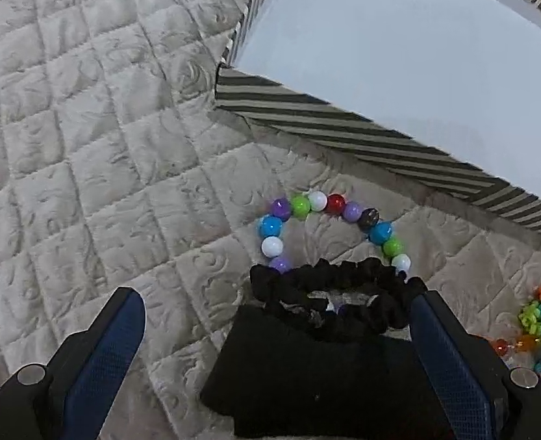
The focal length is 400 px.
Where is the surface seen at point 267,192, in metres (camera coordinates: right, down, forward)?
(-0.001, -0.013, 0.191)

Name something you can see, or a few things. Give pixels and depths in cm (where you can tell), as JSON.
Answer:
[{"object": "black pouch", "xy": [313, 390], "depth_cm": 13.9}, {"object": "striped tray", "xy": [313, 109], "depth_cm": 17.4}, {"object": "multicolour bead bracelet", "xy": [319, 203]}, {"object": "black scrunchie", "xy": [335, 286], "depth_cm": 17.2}]

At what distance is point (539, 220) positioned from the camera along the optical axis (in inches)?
7.81

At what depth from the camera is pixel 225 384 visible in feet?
0.464

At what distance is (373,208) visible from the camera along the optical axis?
0.191m

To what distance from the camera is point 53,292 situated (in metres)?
0.155

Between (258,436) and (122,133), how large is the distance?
15.2 centimetres

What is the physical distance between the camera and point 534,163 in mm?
232

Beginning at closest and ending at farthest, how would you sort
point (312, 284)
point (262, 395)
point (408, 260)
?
point (262, 395)
point (312, 284)
point (408, 260)

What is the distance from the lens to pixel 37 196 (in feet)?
0.550

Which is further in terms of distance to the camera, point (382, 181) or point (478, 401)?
point (382, 181)

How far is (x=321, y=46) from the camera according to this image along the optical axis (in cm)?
22.2

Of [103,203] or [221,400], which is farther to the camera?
[103,203]

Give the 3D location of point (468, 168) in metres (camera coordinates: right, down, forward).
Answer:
(0.095, -0.024, 0.175)

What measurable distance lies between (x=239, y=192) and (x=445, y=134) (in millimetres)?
129

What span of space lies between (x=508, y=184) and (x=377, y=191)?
7.0cm

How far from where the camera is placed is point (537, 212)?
0.190 m

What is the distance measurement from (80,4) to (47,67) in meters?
0.054
